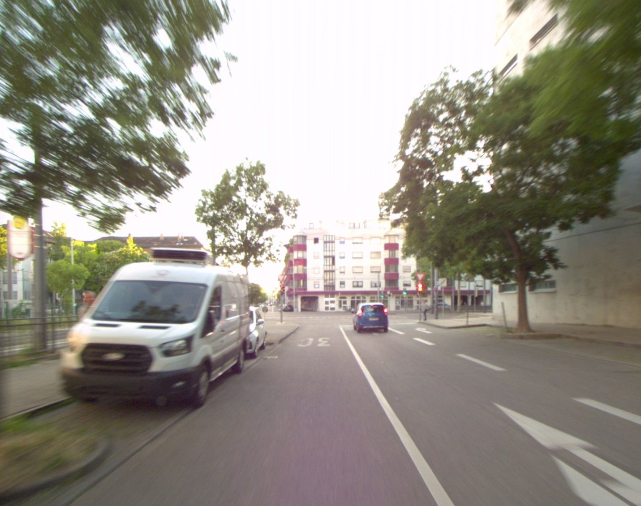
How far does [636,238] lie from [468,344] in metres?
7.93

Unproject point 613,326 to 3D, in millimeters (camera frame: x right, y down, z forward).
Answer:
(12187, 3088, 16654)

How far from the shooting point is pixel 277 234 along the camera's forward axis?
1631cm

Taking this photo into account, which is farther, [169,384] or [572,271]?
[572,271]

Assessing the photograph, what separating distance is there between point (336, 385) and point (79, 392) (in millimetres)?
4752

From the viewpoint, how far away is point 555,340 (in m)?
15.2

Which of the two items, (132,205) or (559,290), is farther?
(559,290)

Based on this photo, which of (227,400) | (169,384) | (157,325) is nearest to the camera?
(169,384)

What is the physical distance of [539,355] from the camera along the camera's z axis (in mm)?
11916

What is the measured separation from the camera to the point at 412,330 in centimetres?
2337

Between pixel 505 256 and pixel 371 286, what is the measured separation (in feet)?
194

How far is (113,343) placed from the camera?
18.2ft

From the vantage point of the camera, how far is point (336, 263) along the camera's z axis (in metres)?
78.2

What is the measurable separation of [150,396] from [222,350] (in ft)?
7.43

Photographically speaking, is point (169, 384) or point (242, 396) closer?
point (169, 384)

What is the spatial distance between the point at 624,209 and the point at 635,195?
2.13 feet

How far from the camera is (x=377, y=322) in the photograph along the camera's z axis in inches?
853

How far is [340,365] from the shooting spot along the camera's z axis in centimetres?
1100

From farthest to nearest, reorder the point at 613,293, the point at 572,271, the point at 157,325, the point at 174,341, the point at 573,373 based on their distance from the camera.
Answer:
1. the point at 572,271
2. the point at 613,293
3. the point at 573,373
4. the point at 157,325
5. the point at 174,341

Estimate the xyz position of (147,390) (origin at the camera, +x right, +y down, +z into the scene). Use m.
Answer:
(-2.30, 1.82, 5.20)

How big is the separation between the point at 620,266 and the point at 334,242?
212ft

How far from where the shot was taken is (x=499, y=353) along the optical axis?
41.4 ft

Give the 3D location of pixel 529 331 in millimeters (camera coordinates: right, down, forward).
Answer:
(8432, 3200, 16151)
